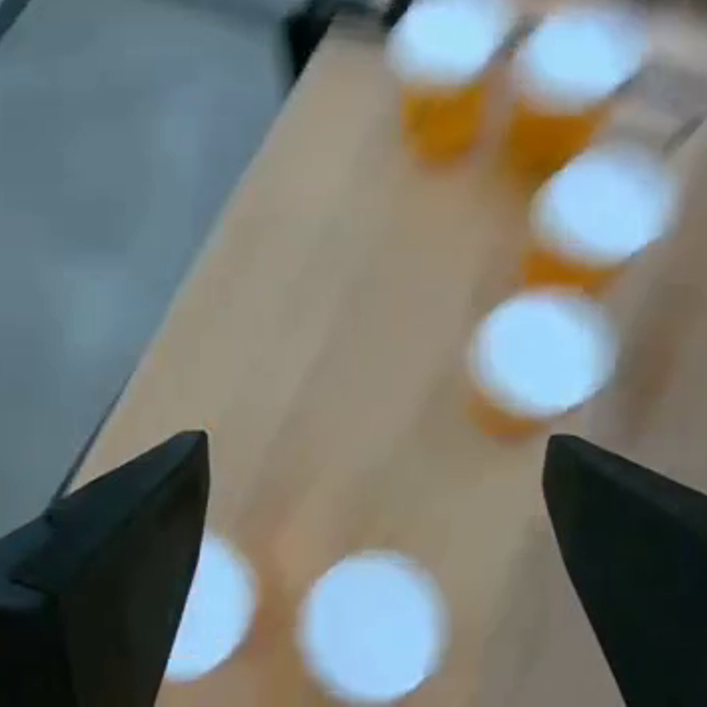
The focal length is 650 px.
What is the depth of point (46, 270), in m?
1.136
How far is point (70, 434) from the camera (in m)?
1.048
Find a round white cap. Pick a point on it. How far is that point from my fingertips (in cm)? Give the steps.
Where the fingertips would meet: at (391, 465), depth ~ 11.0 cm
Round white cap: at (374, 616), depth ~ 21.6 cm
Forward = object depth - fingertip depth = 21.6 - 11.0 = 10.6 cm
Right of the fingertips ~ 0.4 cm
Down from the fingertips ~ 6.9 cm
Straight-line distance = sqrt(forward**2 + right**2 + down**2) = sqrt(10.6**2 + 0.4**2 + 6.9**2) = 12.7 cm
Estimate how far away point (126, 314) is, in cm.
110.1
